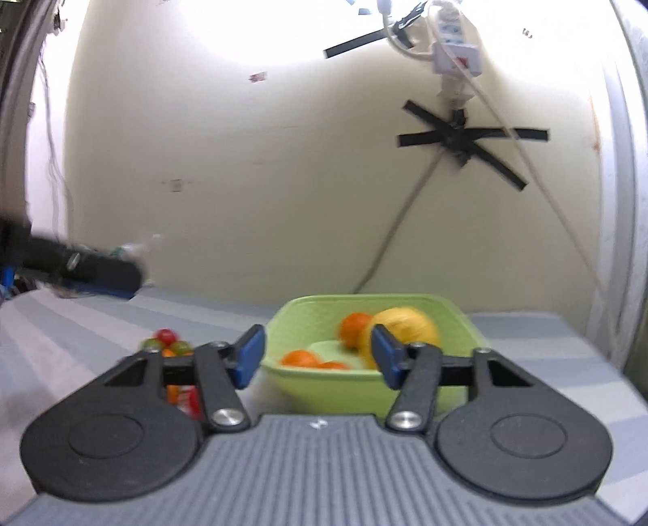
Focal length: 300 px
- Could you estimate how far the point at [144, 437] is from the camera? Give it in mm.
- 45 millimeters
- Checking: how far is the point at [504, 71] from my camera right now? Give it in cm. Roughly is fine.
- 32 centimeters
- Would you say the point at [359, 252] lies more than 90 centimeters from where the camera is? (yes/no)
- No
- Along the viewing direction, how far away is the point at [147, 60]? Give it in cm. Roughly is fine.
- 52 centimeters
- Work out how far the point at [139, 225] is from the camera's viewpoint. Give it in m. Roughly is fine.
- 0.60 meters
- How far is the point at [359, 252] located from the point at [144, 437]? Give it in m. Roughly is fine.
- 0.43 meters
